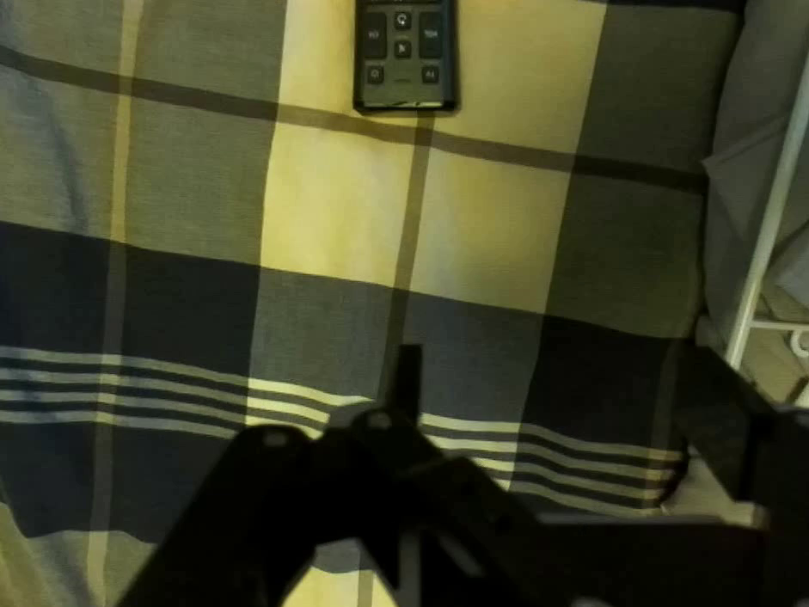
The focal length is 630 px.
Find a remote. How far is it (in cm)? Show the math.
Location: (406, 59)
Opposite edges: (354, 57), (457, 57)
Size in the image = 457 − 354 = 103 px
Real size ≈ 5.0 cm
Depth = focal length × real size / size in the image = 630 × 5.0 / 103 = 30.6 cm
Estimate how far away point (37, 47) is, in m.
0.311
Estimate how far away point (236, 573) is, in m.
0.083
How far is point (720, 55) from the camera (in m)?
0.305
